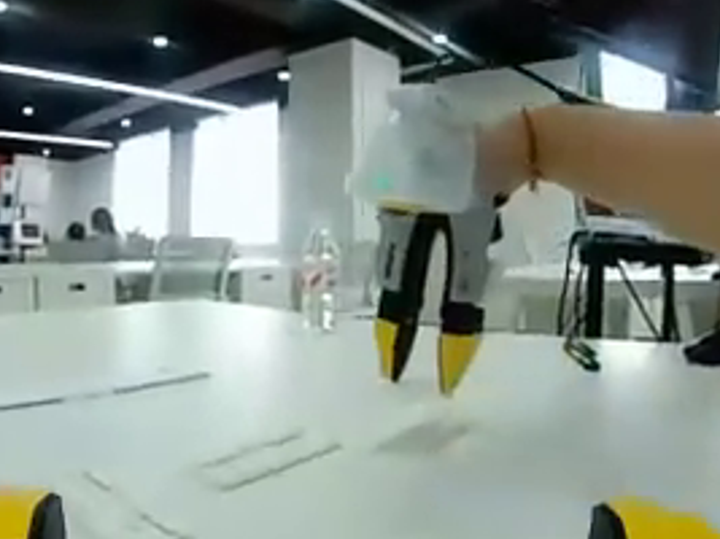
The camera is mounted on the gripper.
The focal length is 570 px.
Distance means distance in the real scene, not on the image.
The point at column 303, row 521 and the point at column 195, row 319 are 76.9cm apart.
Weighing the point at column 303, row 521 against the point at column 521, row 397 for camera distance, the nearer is the point at column 303, row 521.
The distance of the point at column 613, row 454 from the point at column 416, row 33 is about 449.5cm.
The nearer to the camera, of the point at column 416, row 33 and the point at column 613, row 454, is the point at column 613, row 454.
